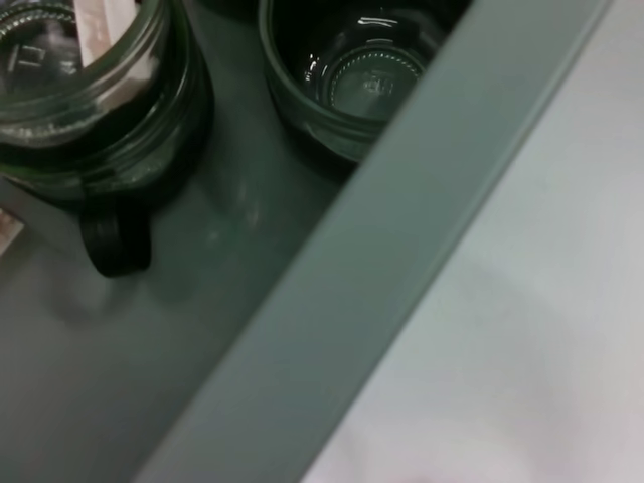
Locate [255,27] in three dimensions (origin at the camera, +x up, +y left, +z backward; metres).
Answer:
(0.080, 0.022, -0.227)

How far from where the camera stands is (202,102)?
0.19 metres

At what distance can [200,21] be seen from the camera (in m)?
0.23

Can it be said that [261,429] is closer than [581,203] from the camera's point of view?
Yes

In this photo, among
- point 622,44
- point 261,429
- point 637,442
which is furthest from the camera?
point 622,44

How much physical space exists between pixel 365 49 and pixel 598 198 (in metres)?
0.09

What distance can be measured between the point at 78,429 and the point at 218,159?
100 mm

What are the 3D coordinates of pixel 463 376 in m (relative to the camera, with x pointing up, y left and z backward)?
(-0.042, -0.048, -0.198)

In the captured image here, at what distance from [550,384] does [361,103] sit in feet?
0.36

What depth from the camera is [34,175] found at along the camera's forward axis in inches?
6.54

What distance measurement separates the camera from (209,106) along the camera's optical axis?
196 mm

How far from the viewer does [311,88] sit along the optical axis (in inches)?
8.15

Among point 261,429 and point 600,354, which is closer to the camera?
point 261,429

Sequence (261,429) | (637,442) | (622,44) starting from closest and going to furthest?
1. (261,429)
2. (637,442)
3. (622,44)

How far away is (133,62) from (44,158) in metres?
0.04

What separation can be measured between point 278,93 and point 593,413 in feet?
0.45

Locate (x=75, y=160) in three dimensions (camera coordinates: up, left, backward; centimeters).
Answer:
(2.2, 6.2, -16.1)

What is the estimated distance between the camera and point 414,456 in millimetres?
193

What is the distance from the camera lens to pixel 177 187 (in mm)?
206

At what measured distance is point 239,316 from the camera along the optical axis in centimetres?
20.3

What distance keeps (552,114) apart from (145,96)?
0.14 metres

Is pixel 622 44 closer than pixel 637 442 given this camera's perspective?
No

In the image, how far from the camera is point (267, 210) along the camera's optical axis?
21.2 cm
